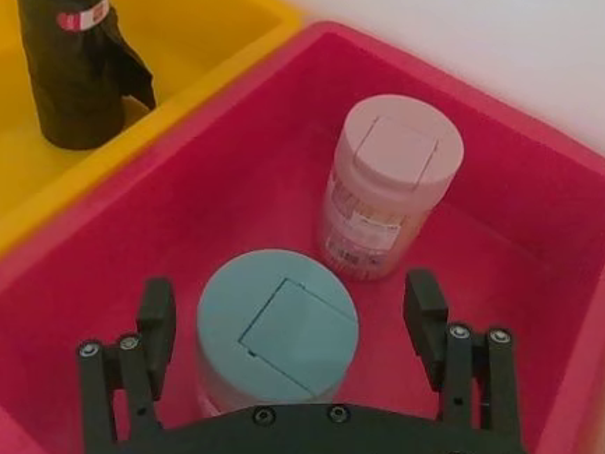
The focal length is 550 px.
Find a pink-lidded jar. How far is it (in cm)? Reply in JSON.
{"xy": [400, 150], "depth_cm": 21.8}
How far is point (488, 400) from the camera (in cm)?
13.2
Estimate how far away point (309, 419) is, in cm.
11.1
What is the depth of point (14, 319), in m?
0.188
